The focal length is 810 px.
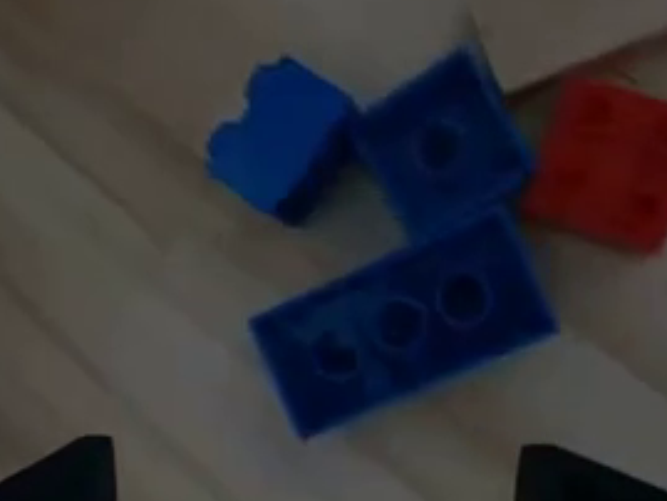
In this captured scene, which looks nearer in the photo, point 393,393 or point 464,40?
point 393,393

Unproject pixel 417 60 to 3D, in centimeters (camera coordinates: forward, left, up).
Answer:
(21.2, -2.0, 4.7)

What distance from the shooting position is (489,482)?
7.94 inches

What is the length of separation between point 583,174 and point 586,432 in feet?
0.206

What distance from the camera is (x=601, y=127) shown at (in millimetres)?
185

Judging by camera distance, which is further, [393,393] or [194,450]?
[194,450]

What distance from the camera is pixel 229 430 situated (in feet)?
0.693

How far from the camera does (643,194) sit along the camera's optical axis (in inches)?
7.21

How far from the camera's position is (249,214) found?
215 mm

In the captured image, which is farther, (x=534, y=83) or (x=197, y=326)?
(x=197, y=326)

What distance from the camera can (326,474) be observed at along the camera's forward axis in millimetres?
207

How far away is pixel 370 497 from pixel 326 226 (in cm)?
7.1

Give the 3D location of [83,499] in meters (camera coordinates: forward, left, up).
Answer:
(0.084, 0.028, -0.027)

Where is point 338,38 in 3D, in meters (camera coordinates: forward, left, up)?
(0.215, 0.000, 0.054)

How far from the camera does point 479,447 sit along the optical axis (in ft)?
0.665

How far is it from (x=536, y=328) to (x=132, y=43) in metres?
0.131

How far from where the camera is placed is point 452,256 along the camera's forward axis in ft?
0.607

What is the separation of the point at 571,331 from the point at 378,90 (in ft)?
0.253

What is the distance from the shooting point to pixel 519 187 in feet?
0.607

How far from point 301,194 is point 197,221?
1.52 inches

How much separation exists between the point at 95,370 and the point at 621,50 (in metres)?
0.154
